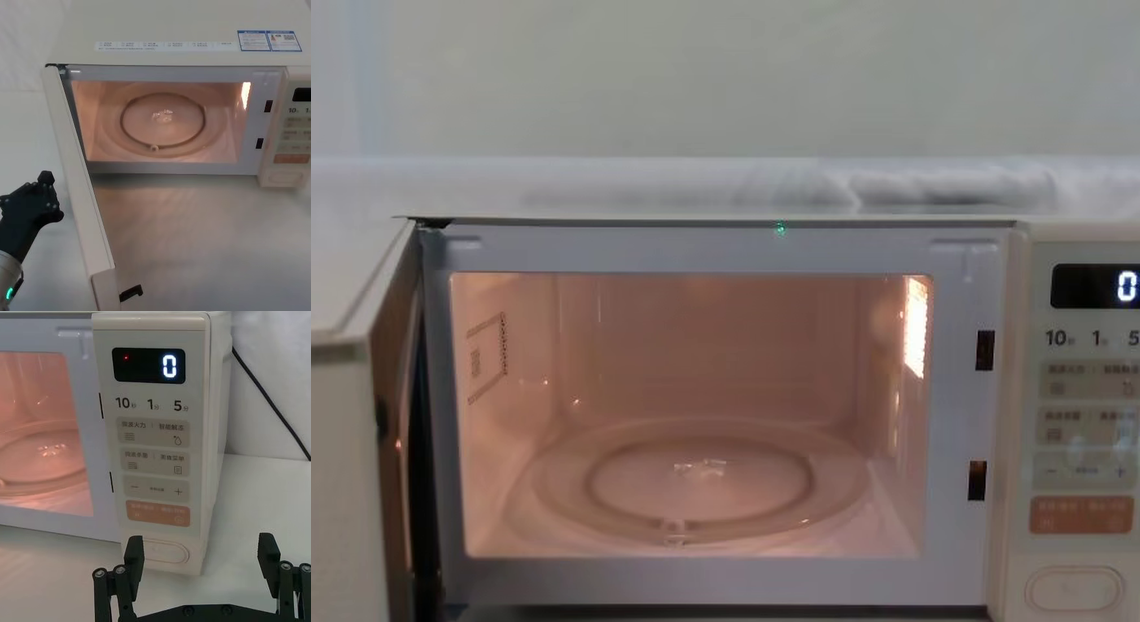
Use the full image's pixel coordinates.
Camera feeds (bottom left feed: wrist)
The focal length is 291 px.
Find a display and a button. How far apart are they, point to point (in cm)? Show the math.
Display: at (149, 365), depth ≈ 20.1 cm
Button: at (166, 552), depth ≈ 28.0 cm
Difference in the image plane ≈ 15.8 cm
Depth difference = 28.0 − 20.1 = 7.9 cm
Straight-line distance = √(difference in the image plane² + depth difference²) = √(15.8² + 7.9²) = 17.7 cm
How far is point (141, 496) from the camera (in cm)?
25.4
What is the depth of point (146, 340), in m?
0.194
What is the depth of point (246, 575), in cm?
30.9
